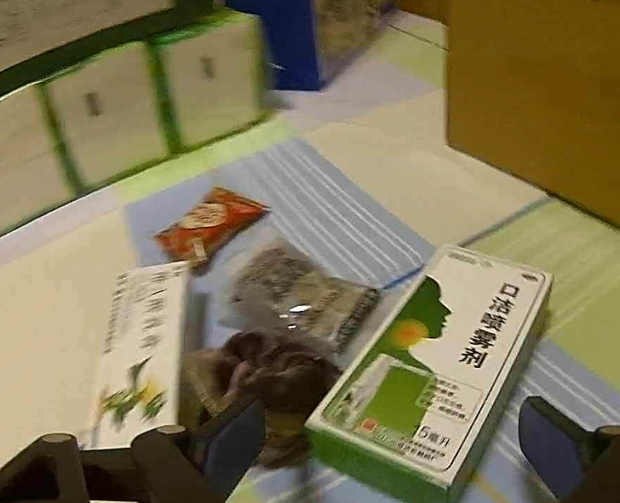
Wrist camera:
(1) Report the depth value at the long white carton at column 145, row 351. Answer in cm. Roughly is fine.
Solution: about 22 centimetres
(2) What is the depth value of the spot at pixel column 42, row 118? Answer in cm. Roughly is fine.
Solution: about 33 centimetres
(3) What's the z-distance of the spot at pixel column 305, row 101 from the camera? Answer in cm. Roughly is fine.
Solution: about 45 centimetres
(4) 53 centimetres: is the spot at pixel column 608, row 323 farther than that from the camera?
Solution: no
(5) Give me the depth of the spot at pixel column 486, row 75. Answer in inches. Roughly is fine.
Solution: about 12 inches
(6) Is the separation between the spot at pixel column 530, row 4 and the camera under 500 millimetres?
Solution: yes
